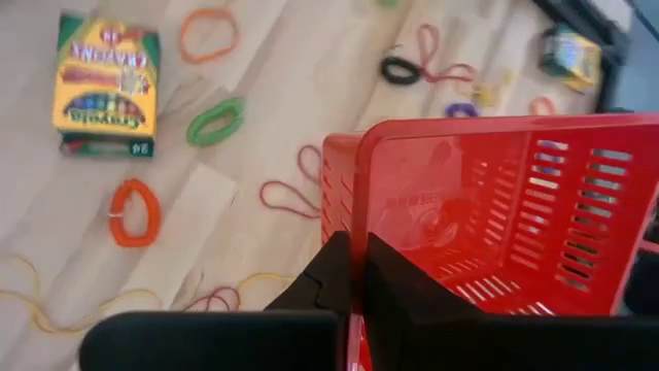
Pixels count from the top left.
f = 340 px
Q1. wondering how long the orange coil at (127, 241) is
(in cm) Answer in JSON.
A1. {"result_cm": 6}

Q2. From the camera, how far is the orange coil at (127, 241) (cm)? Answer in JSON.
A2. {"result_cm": 29}

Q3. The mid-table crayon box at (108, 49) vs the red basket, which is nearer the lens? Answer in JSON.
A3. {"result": "red basket"}

